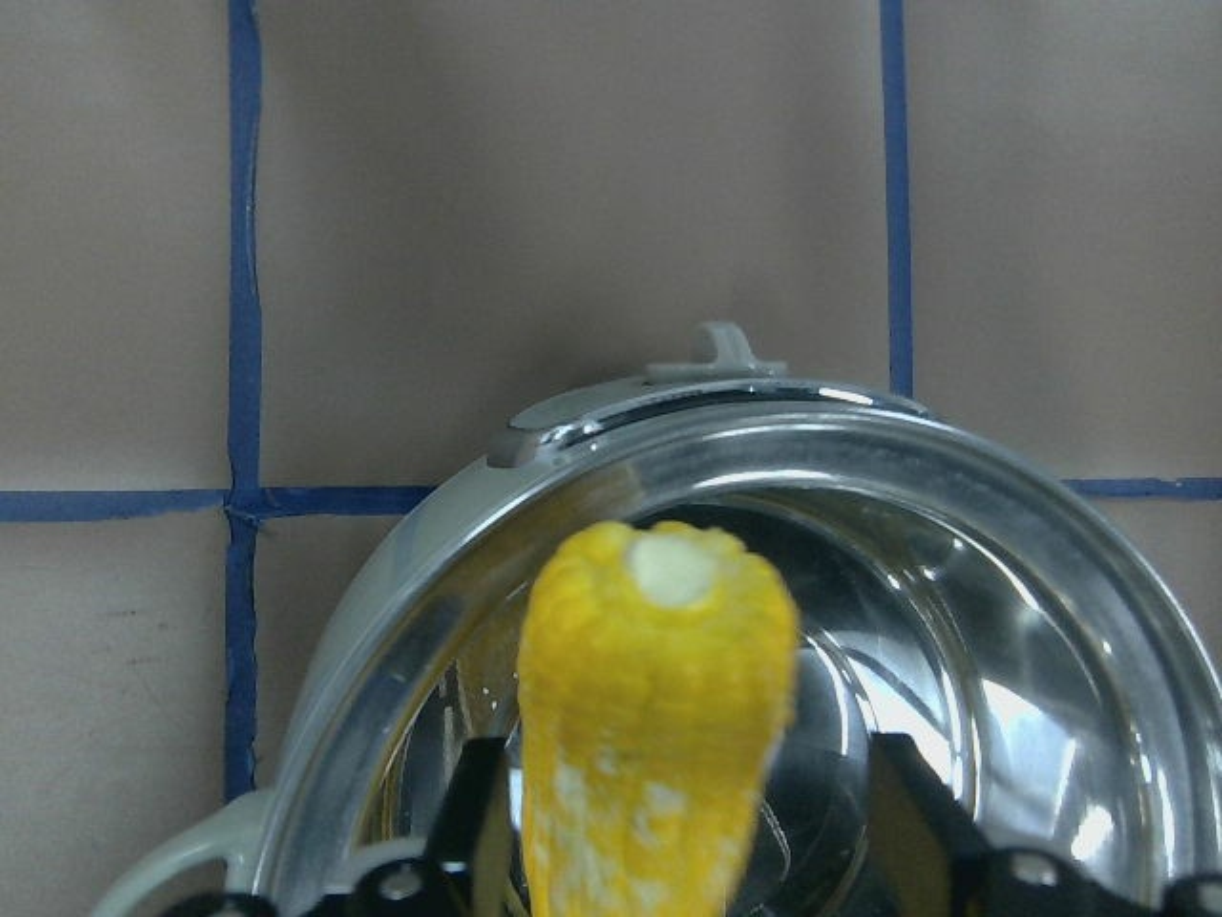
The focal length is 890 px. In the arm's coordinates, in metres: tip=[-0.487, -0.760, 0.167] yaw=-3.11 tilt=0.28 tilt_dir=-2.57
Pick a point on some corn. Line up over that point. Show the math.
Corn: pixel (655, 658)
Where the gripper would land: (663, 758)
Error right in the image ≈ -0.002 m
Error up in the image ≈ 0.020 m
Image right, in the arm's axes = (cos(yaw), sin(yaw)) = (cos(-3.11), sin(-3.11)) = (-1.000, -0.032)
Image up, in the arm's axes = (-sin(yaw), cos(yaw)) = (0.032, -1.000)
Move = error right × image right + error up × image up = -0.002 × (-1.000, -0.032) + 0.020 × (0.032, -1.000) = (0.003, -0.020) m
Goal = tip + move = (-0.487, -0.760) + (0.003, -0.020) = (-0.484, -0.780) m
Length of the move = √(0.003² + (-0.020)²) = 0.02022 m
Lined up to begin with (within 0.02 m)? 0.02022 ≥ 0.02, so no
